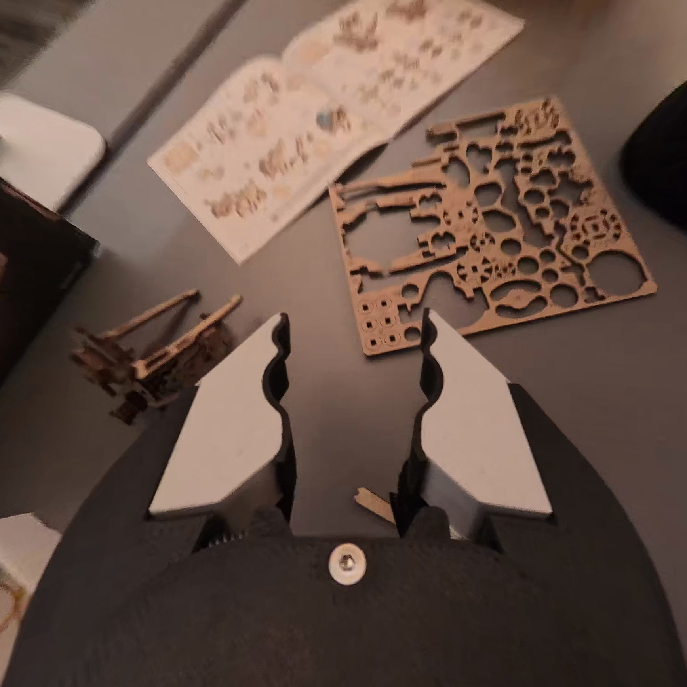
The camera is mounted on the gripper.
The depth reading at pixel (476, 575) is 4.8 centimetres.
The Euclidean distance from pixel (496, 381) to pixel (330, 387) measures 12.4 centimetres.
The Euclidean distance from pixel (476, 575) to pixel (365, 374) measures 15.3 centimetres.
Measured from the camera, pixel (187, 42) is 31.6 centimetres away.
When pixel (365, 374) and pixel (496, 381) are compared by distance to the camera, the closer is pixel (496, 381).
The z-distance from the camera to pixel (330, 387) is 20.1 centimetres.
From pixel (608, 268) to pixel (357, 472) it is 20.1 centimetres.
